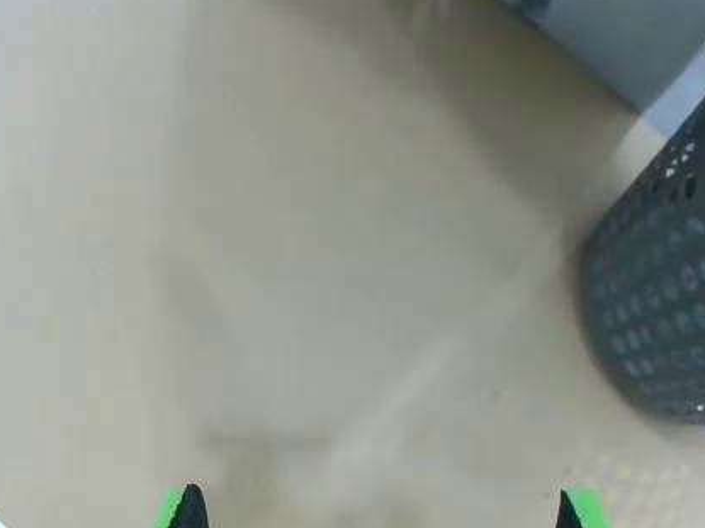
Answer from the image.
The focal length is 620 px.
Query: In terms of distance to the camera, which is greater: point <563, 275> or point <104, 340>? Format: JSON
Result: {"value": "point <563, 275>"}
Query: From this vantage point, how far off is point <583, 343>, in cm? Format: JSON
Result: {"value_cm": 44}
Query: What depth would a depth sensor at the camera report for point <473, 85>, in cm? Format: JSON
Result: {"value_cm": 50}
Query: What distance separates point <116, 257> from the camera, in cm? Format: JSON
Result: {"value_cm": 41}
